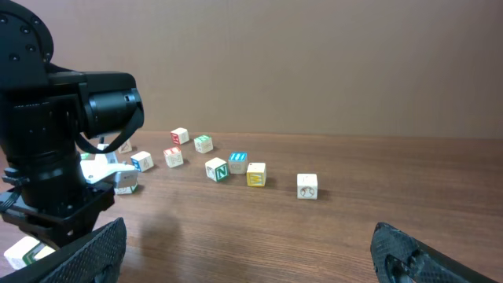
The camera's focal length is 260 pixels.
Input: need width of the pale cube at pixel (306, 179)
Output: 3.0 centimetres.
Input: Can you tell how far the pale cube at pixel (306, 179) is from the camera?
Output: 39.8 centimetres.
